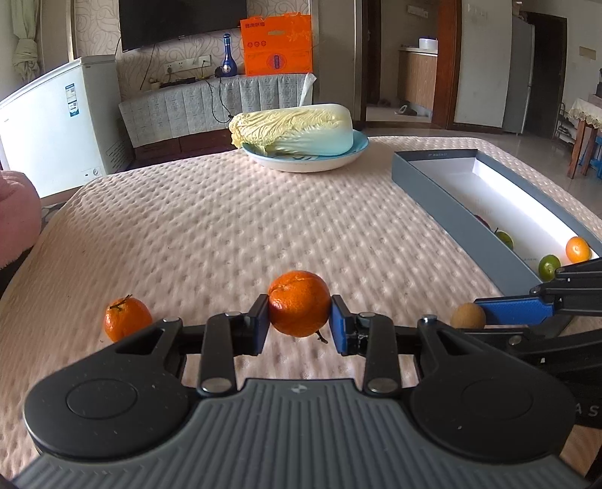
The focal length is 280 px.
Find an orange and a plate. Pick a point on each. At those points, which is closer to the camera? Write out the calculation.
Orange: pixel (300, 296), depth ≈ 14.3 cm
Plate: pixel (295, 163), depth ≈ 37.1 cm
Depths: 14.3 < 37.1
Closer: orange
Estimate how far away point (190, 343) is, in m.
0.088
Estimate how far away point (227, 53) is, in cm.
156.5
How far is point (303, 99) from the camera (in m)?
1.589
